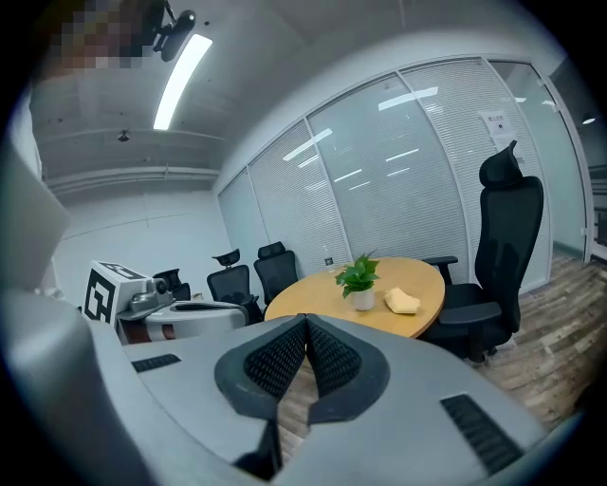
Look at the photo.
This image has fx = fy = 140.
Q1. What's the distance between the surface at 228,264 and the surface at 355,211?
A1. 1.55 metres

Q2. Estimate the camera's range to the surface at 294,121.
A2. 1.41 metres

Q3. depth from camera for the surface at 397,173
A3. 1.06 metres

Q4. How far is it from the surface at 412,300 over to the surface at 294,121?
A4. 1.98 metres

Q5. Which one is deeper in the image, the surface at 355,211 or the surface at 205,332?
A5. the surface at 355,211

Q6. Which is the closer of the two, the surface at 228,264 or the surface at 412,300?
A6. the surface at 412,300

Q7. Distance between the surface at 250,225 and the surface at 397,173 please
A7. 2.01 metres

